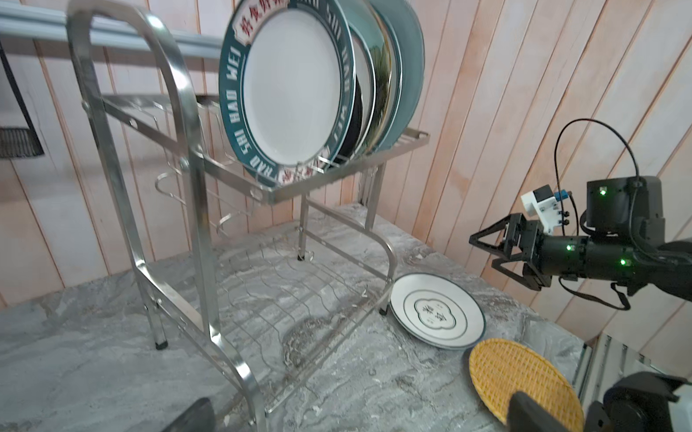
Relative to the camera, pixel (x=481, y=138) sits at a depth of 29.3 inches.
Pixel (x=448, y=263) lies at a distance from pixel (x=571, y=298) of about 11.2 inches.
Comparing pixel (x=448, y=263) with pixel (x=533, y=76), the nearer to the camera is pixel (x=533, y=76).
